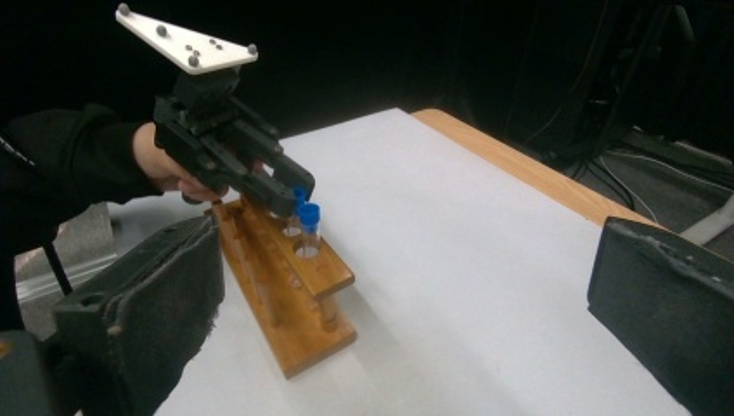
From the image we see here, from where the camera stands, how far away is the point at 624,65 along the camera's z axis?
164.0cm

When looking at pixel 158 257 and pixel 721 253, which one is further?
pixel 721 253

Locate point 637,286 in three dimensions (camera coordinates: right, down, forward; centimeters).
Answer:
(5.4, 1.6, 7.4)

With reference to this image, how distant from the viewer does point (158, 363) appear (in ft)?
0.210

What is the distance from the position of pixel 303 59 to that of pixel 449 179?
3.180 ft

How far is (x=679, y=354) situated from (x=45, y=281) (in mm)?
1632

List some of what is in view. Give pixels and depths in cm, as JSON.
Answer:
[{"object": "rack", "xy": [286, 293], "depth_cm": 35.7}]

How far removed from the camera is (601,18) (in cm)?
122.4

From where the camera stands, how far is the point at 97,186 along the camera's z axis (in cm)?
35.5

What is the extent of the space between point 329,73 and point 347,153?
3.000 feet

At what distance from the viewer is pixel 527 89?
151.8 centimetres

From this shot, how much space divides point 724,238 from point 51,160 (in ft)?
6.208

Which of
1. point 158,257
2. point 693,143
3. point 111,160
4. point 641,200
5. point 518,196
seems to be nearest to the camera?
point 158,257

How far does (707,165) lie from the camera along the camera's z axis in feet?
5.729

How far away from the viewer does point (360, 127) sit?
2.181 ft

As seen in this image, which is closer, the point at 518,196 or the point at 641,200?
the point at 518,196

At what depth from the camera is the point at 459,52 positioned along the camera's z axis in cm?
160.1

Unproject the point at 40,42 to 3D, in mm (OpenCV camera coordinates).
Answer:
(-739, -374, 849)
